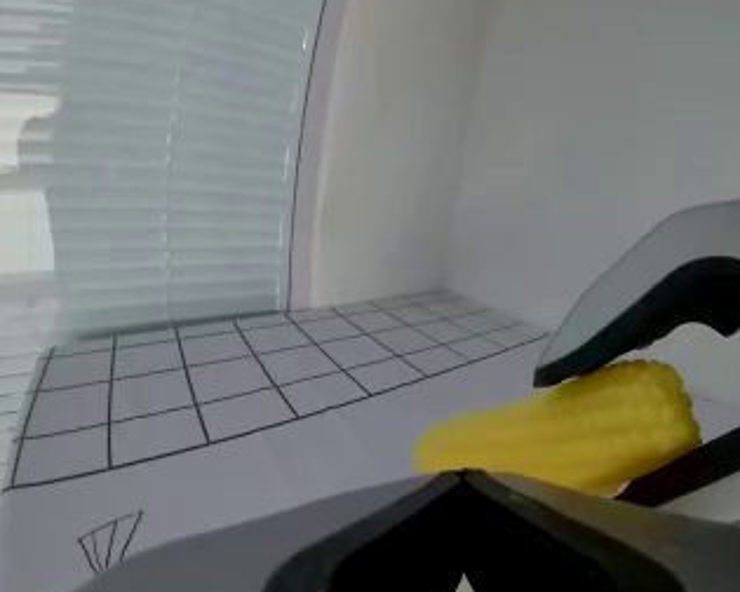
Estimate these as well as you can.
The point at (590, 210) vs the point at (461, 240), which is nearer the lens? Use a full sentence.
Looking at the point at (590, 210) and the point at (461, 240), the camera sits closer to the point at (590, 210).

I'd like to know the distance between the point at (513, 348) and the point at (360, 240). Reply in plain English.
Straight-line distance, the point at (513, 348) to the point at (360, 240): 0.27 m.

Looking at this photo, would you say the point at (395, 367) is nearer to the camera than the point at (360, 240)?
yes

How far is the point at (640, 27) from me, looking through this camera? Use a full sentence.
In this image, the depth of the point at (640, 27) is roughly 0.32 m.

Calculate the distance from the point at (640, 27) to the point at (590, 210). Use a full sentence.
A string stretched from the point at (640, 27) to the point at (590, 210) would measure 0.28 m.

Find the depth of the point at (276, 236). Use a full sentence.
The depth at the point at (276, 236) is 0.48 m.

